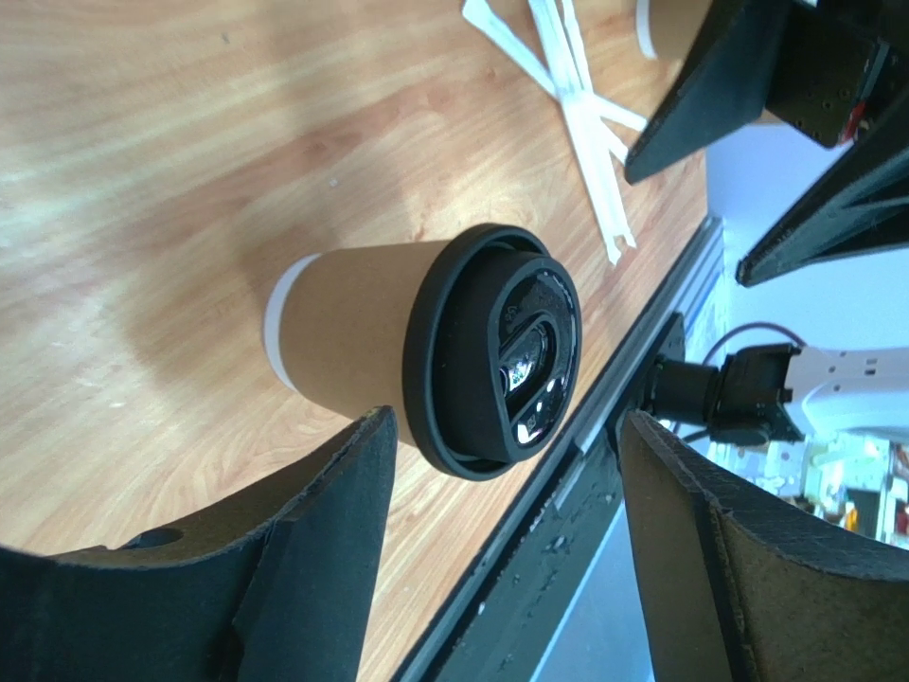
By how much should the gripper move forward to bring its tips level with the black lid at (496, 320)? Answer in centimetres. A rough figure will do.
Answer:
4 centimetres
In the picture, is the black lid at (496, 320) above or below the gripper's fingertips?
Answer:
above
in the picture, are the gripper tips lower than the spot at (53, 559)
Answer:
no
